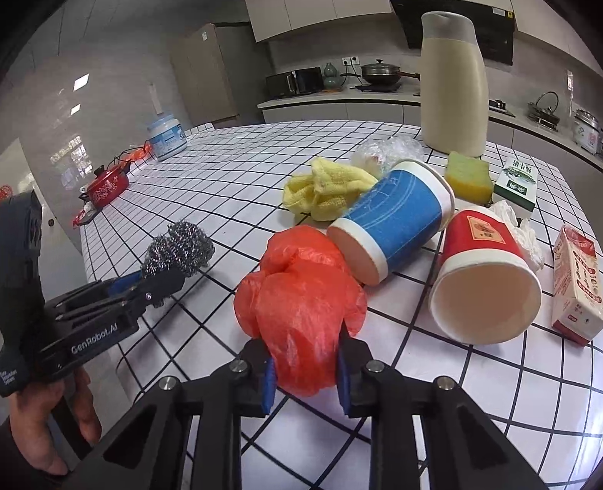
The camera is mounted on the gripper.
How far does the spot at pixel 330,75 lie from the point of view of this shot? 1744 millimetres
How far does the spot at pixel 269,67 lie from the point of view of this shot? 1995 millimetres
How far does the spot at pixel 240,168 lie from the point of view of this shot? 418 millimetres
